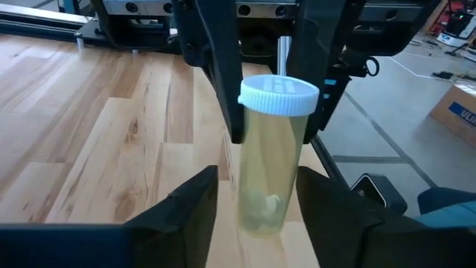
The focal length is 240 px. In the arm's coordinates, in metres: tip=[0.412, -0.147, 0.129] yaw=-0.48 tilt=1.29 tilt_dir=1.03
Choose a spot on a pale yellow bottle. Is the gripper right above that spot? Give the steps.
Pale yellow bottle: pixel (278, 97)
Where the gripper would land: (262, 178)
Gap right in the picture: about -0.004 m
Gap up in the picture: about -0.001 m
Picture right, in the arm's axes = (cos(yaw), sin(yaw)) = (cos(-0.48), sin(-0.48)) = (0.887, -0.462)
Picture up, in the arm's axes = (-sin(yaw), cos(yaw)) = (0.462, 0.887)
Move = gap right * picture right + gap up * picture up = -0.004 * (0.887, -0.462) + (-0.001) * (0.462, 0.887) = (-0.004, 0.001) m
Goal = tip + move = (0.412, -0.147) + (-0.004, 0.001) = (0.408, -0.146) m
Length of the move = sqrt((-0.004)^2 + 0.001^2) = 0.004 m
Lined up (within 0.02 m)? 0.004 < 0.02, so yes
